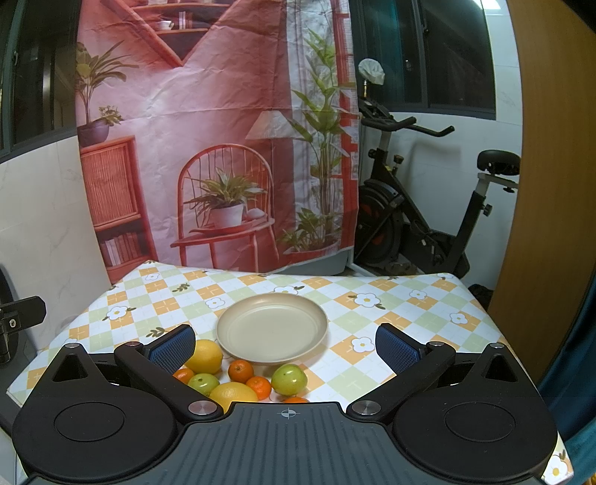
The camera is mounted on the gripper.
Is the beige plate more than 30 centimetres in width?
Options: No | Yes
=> No
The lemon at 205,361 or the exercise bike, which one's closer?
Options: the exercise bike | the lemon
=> the lemon
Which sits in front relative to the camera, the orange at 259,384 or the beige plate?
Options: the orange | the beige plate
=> the orange
